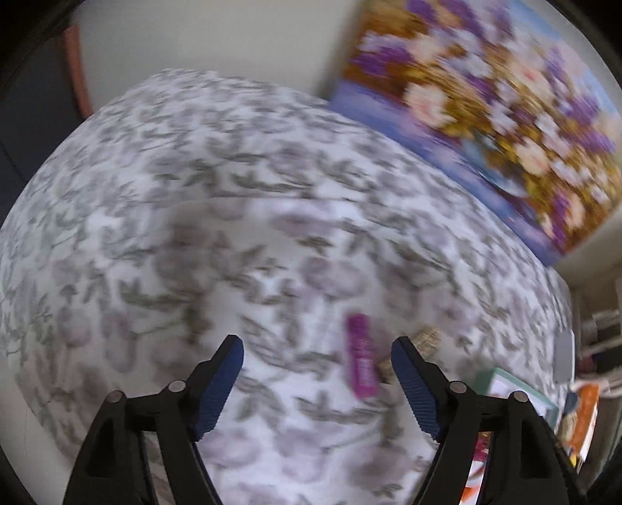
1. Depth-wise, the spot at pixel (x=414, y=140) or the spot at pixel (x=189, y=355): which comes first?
The spot at pixel (x=189, y=355).
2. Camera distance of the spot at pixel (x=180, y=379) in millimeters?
175 millimetres.
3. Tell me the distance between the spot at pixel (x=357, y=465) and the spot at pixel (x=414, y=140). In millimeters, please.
469 millimetres.
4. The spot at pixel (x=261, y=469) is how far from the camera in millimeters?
159 millimetres.
